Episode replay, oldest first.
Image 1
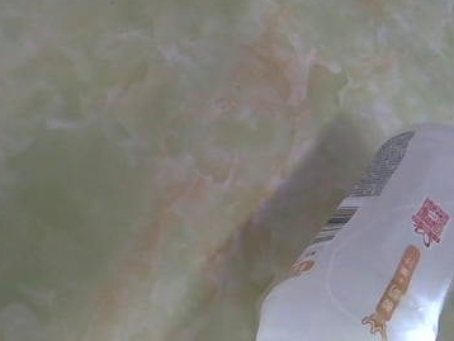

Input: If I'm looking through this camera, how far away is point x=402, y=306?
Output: About 19.2 cm from the camera.
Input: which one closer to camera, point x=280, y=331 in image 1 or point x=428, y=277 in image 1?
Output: Should be point x=280, y=331 in image 1.
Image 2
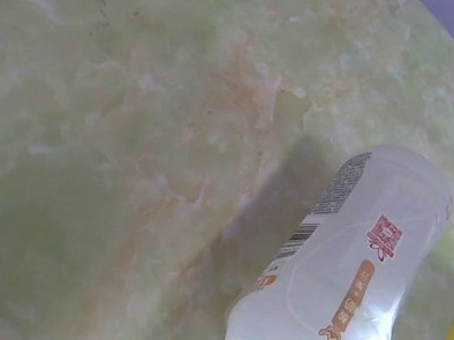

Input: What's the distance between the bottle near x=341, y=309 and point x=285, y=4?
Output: Best guess: 27.3 cm.
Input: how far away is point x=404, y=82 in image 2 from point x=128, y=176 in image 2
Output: About 28.7 cm.
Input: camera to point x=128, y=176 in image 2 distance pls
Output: Looks like 23.9 cm.
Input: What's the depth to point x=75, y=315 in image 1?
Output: The depth is 20.0 cm.
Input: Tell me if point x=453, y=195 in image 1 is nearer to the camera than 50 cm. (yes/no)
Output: yes
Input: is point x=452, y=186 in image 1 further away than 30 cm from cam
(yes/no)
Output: no
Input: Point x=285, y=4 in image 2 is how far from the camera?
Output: Looks like 37.7 cm.
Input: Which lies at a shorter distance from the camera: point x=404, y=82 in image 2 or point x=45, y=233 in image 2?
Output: Point x=45, y=233 in image 2, it seems.
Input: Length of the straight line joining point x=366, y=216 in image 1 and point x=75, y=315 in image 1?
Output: Just about 12.5 cm.
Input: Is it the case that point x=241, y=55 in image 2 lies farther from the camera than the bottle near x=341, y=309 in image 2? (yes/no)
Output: yes
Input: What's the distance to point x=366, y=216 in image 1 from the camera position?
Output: The depth is 20.8 cm.
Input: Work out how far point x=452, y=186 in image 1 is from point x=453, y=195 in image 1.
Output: Looks like 0.5 cm.
